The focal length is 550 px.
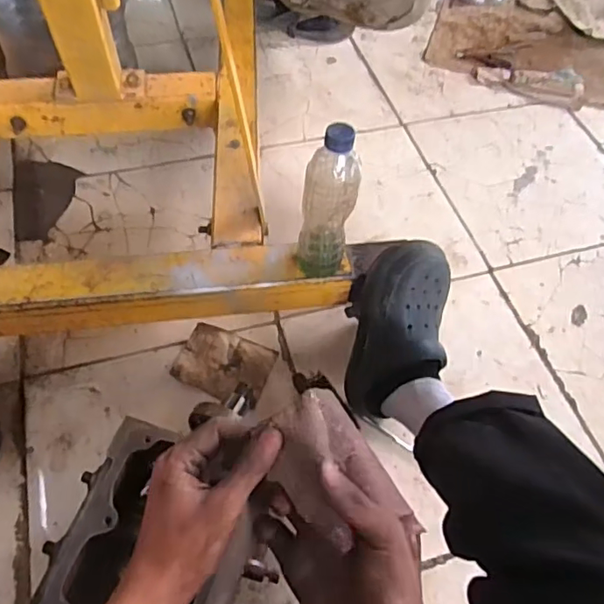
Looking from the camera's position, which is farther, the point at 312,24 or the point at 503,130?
the point at 312,24

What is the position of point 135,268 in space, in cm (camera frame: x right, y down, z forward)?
(-22.8, -4.6, 74.5)

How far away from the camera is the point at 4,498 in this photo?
725 millimetres

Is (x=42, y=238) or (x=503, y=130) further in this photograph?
(x=503, y=130)

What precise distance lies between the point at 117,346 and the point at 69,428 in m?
0.144

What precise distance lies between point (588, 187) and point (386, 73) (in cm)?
51.2

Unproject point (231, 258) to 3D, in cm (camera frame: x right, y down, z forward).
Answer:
(-9.9, -6.1, 76.6)

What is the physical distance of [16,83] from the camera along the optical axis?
3.049ft

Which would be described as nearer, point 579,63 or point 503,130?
point 503,130

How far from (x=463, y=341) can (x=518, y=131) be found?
1.812ft

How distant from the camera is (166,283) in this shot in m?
0.739

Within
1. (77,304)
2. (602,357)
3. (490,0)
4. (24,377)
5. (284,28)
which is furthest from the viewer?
(490,0)

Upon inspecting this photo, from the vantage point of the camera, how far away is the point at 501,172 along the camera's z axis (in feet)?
3.776

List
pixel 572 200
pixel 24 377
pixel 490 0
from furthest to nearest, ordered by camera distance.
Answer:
pixel 490 0, pixel 572 200, pixel 24 377

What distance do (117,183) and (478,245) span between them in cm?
68.8

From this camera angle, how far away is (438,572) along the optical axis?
0.732 meters

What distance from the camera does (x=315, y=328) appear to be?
0.908 metres

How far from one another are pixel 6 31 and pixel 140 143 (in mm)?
301

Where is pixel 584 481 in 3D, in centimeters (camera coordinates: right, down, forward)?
(23.0, 14.6, 46.4)

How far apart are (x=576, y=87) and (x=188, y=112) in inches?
35.79

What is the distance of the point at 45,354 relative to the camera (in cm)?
84.3

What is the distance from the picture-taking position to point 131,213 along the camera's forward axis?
998mm

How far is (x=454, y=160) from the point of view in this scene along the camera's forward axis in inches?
45.46
